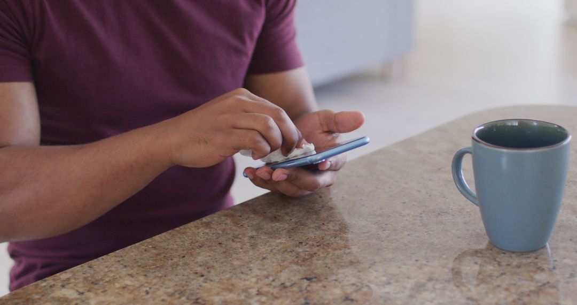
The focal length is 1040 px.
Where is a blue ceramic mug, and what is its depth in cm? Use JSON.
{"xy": [517, 180], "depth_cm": 95.9}
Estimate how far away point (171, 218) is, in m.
1.360
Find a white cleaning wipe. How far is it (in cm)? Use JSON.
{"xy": [280, 155], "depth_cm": 113.2}
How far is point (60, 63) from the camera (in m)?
1.248
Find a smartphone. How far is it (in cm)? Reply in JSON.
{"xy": [319, 154], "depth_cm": 106.8}
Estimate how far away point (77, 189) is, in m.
1.132
